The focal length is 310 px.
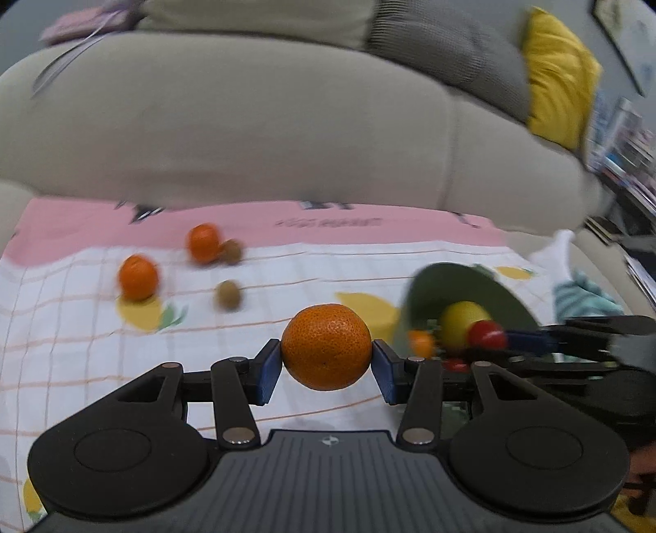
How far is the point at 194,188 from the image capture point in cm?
42.2

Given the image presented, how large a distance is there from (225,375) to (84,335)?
245 mm

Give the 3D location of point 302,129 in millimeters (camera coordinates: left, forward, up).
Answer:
(42, 443, 225)

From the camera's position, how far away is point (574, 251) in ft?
2.506

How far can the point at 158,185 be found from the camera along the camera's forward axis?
0.398 metres

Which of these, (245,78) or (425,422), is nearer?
(425,422)

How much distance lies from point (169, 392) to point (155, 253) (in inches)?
11.72

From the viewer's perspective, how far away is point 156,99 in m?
0.343

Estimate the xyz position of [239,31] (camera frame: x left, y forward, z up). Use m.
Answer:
(0.148, 0.371, 0.397)

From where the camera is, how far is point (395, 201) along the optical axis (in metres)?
0.557

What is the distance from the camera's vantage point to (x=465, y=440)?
55 mm

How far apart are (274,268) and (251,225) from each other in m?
0.088

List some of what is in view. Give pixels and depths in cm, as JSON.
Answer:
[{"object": "checked cloth", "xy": [81, 349], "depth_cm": 21.1}, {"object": "orange tangerine", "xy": [326, 347], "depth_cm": 13.1}]

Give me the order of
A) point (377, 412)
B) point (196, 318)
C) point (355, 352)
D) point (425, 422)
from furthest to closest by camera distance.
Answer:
point (196, 318), point (377, 412), point (355, 352), point (425, 422)

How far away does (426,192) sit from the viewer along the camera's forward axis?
0.577 m

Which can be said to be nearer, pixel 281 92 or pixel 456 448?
pixel 456 448

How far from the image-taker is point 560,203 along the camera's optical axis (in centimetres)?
76.3

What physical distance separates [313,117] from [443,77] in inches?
12.94
